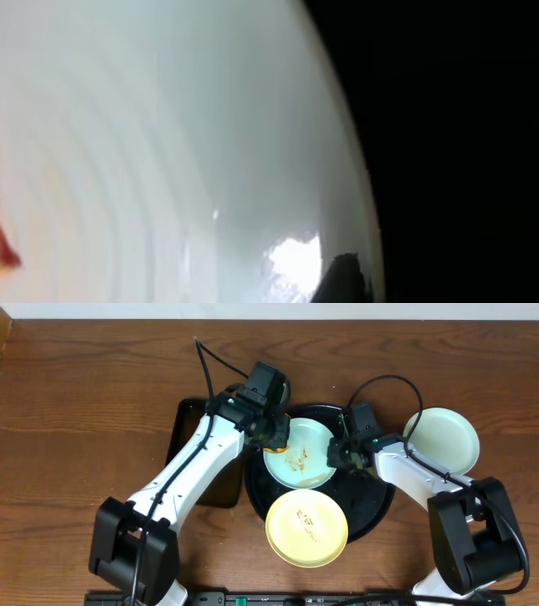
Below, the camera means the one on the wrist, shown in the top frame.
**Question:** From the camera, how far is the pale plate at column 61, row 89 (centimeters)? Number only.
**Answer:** 11.7

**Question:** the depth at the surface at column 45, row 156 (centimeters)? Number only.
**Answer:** 12.2

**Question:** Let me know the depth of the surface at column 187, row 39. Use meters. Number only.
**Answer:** 0.105

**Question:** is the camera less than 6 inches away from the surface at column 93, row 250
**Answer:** Yep

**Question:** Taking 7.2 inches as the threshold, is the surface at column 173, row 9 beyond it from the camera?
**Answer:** Nope

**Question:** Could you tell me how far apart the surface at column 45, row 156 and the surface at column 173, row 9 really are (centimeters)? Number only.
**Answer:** 3.9

